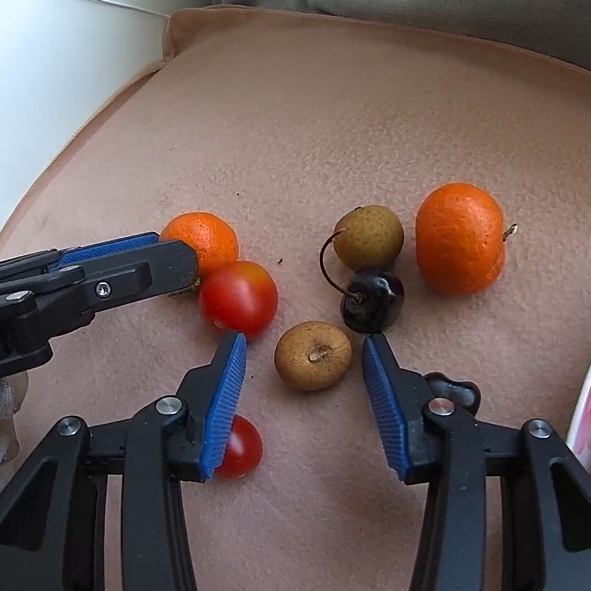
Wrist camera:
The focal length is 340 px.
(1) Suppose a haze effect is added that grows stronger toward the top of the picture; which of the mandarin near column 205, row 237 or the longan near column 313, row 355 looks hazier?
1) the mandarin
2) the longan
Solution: 1
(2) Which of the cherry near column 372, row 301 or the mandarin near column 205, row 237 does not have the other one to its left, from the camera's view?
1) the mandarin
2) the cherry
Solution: 1
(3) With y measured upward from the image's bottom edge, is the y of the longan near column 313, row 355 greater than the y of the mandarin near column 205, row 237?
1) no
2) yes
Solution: 1
